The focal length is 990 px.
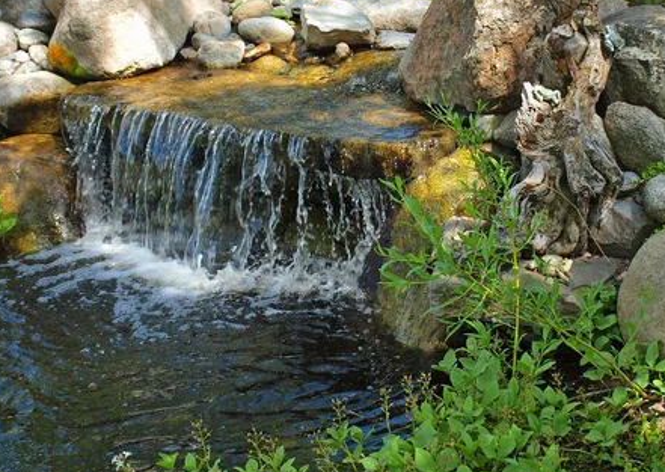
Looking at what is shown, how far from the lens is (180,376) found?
5.55 metres

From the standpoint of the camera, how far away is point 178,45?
8.51 metres

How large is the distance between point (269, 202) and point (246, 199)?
6.8 inches

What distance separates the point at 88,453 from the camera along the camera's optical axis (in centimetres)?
487

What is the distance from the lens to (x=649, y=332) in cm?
483

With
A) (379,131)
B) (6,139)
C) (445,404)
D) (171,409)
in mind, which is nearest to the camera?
(445,404)

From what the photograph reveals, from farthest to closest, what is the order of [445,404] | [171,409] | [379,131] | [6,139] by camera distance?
[6,139] > [379,131] > [171,409] > [445,404]

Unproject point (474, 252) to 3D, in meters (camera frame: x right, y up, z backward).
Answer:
(0.62, -0.07, -4.31)

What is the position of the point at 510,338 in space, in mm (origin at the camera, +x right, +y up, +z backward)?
(961, -554, -5347)

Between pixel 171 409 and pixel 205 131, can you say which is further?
pixel 205 131

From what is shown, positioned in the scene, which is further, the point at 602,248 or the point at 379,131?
the point at 379,131

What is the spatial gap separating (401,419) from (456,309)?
0.86m

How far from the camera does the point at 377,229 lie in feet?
21.3

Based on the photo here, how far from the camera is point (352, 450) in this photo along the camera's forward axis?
4.71 m

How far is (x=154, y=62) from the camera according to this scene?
8247 mm

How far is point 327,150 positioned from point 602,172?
1.87 metres

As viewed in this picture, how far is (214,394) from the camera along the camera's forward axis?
17.5 ft

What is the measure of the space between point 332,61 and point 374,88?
69 centimetres

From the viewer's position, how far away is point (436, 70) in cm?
681

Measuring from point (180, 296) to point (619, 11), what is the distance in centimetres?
354

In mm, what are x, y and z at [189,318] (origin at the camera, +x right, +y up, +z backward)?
(-888, -514, -6228)

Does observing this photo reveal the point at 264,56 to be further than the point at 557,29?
Yes

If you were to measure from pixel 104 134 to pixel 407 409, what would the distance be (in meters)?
3.84
